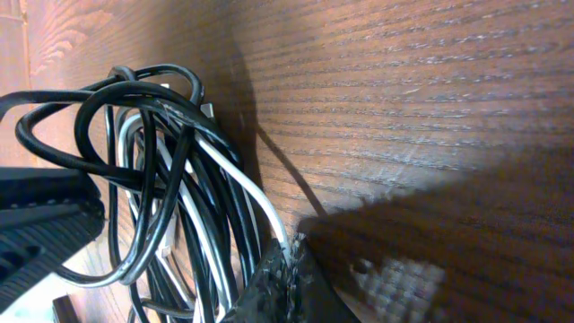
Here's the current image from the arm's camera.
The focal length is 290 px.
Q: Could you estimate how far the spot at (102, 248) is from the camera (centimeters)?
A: Estimated at 30.1 cm.
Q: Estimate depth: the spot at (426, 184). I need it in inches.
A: It's 2.7 in away.
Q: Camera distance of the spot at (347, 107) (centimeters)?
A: 8.2 cm, roughly.
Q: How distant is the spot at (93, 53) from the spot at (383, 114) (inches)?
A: Just about 11.6 in.
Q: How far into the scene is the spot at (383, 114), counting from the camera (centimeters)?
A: Its depth is about 7.5 cm.
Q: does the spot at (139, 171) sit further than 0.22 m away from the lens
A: No
